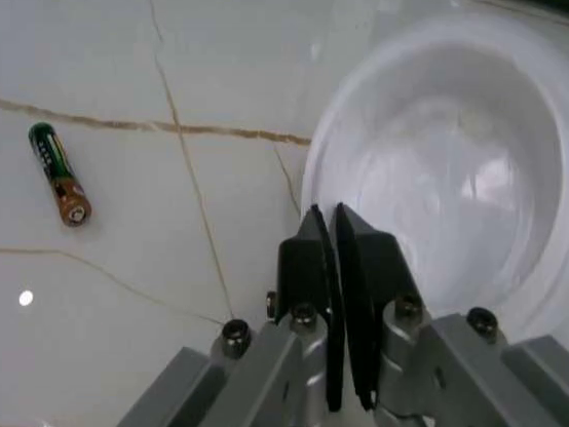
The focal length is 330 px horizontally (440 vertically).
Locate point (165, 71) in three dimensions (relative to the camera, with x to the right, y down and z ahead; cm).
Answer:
(-6.8, -6.1, 19.5)

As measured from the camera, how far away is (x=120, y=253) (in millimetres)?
128

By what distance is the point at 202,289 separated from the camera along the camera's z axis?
0.407 feet

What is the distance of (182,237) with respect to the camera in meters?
0.135

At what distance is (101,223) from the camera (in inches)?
5.27

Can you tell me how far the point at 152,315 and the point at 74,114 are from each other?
99 mm

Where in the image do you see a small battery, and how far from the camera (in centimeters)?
[60,173], 13.2 centimeters

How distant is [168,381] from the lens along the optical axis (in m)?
0.070

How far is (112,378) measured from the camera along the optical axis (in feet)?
0.342

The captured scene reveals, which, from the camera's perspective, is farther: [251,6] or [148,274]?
[251,6]

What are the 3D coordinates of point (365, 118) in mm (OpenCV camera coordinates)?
(36, -31, 146)

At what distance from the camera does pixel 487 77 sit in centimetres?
13.6

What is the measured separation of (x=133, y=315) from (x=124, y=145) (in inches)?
2.76

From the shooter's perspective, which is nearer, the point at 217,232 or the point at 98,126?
the point at 217,232

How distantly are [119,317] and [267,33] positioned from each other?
17.6cm

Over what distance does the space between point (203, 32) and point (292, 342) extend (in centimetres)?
19.4

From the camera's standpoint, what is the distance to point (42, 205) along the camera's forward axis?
13.5 centimetres

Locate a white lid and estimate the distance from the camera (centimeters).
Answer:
(482, 172), 13.8 centimeters
